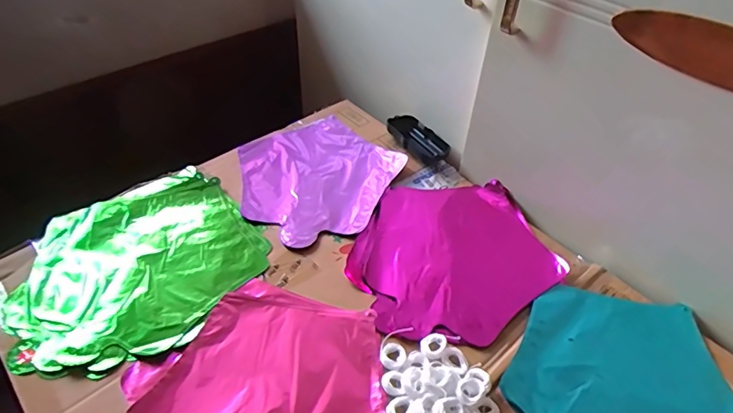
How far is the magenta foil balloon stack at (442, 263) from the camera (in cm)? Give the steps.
Opposite edges: (344, 268), (569, 268)
Real span ≈ 27.3 cm
Span in the image = 569 - 344 = 225 px
Focal length ≈ 490 px
Depth = focal length * real span / span in the image = 490 * 27.3 / 225 = 59.5 cm
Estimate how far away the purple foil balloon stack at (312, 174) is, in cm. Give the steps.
Opposite edges: (238, 157), (407, 157)
Real span ≈ 23.5 cm
Span in the image = 407 - 238 = 169 px
Depth = focal length * real span / span in the image = 490 * 23.5 / 169 = 68.1 cm
